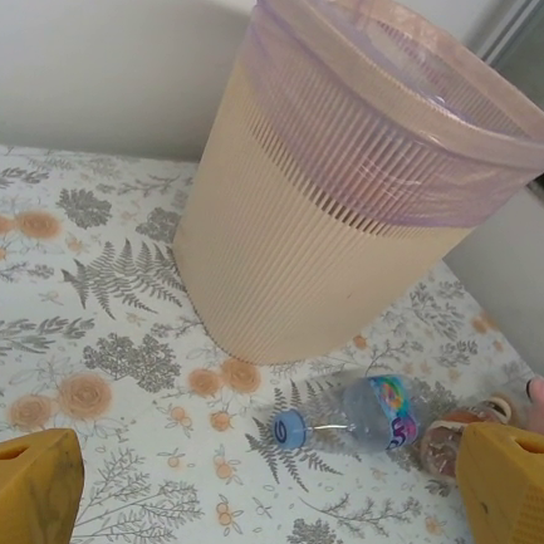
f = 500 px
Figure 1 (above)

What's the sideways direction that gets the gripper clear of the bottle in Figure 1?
Left
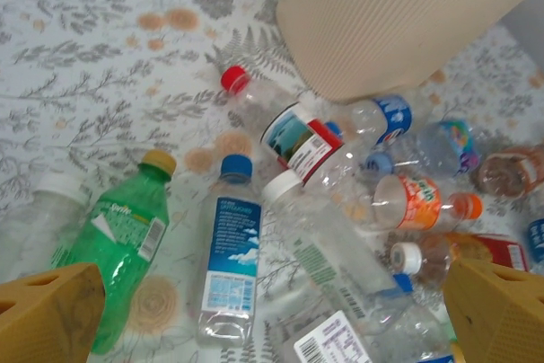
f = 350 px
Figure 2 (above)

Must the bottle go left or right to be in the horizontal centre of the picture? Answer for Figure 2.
Right
